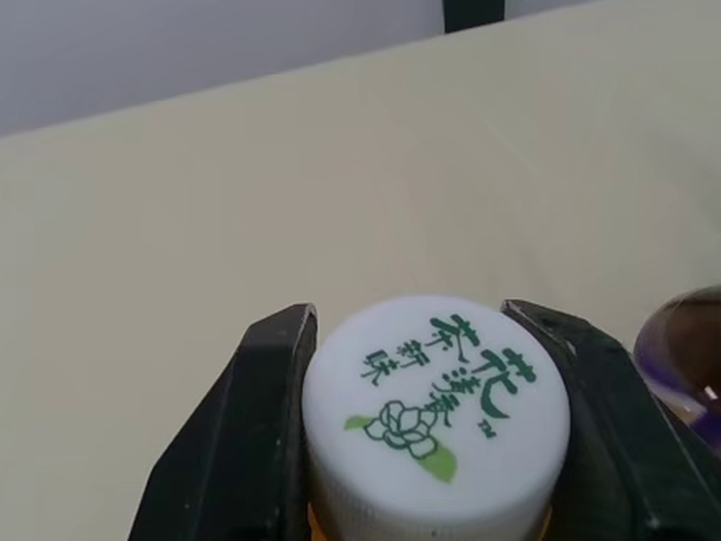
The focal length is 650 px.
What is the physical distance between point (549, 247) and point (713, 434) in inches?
8.51

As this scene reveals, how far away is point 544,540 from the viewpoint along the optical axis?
0.078 meters

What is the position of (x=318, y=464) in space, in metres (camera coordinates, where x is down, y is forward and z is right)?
(0.021, 0.071, -0.005)

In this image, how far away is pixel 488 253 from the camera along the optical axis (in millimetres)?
368

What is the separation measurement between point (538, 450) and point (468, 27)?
69.8cm

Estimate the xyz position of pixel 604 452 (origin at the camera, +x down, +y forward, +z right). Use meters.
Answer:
(0.018, 0.063, 0.024)

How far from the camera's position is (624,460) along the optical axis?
0.061m

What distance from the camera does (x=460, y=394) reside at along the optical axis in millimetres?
73

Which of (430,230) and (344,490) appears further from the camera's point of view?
(430,230)

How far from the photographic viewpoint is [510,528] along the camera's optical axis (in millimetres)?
67

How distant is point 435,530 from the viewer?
0.065 metres

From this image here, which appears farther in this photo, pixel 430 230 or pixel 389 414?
pixel 430 230

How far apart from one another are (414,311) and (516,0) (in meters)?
0.714

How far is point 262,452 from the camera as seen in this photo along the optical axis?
62 millimetres

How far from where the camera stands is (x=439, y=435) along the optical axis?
0.227ft

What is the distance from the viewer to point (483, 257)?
14.49 inches

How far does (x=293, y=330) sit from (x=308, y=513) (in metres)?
0.022

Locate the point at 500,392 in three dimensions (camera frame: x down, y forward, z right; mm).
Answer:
(14, 73, 16)

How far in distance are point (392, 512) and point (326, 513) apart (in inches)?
0.43

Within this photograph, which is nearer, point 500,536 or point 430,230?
point 500,536
